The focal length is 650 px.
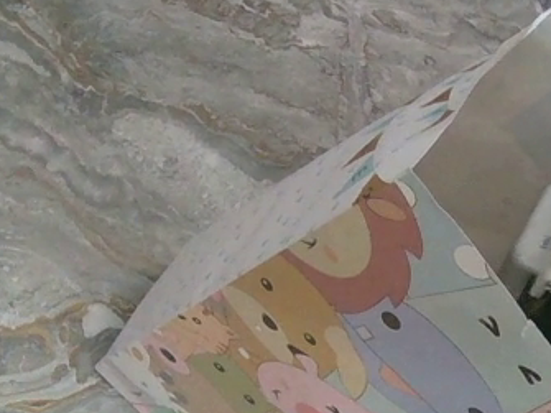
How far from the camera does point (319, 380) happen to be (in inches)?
8.43

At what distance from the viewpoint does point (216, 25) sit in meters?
0.48

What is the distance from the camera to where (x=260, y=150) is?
1.502ft

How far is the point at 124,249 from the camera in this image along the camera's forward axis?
38.7 cm

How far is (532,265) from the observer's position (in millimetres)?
183

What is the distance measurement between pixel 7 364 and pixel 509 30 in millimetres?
574

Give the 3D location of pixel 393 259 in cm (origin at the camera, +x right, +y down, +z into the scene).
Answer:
(3.0, 1.3, 15.8)

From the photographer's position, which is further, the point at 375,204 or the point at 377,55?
the point at 377,55

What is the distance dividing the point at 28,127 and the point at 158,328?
0.17 metres

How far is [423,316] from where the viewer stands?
0.16 m

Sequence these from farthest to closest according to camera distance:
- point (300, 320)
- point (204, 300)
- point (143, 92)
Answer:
point (143, 92) → point (204, 300) → point (300, 320)

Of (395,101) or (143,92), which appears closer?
(143,92)

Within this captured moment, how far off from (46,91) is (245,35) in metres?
0.15

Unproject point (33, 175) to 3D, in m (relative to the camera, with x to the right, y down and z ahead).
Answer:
(-0.132, -0.017, 0.378)

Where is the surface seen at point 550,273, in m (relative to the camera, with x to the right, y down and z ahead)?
(0.074, 0.018, 0.167)

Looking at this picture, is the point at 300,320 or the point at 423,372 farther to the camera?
the point at 300,320

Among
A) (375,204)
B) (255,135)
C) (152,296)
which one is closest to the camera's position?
(375,204)

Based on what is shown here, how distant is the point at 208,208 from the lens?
1.383 ft

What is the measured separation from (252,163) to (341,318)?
273 mm

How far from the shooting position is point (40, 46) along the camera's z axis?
407 millimetres

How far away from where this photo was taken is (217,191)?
0.43 meters

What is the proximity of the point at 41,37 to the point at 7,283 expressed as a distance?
153 millimetres

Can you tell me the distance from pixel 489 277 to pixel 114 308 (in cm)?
27.0
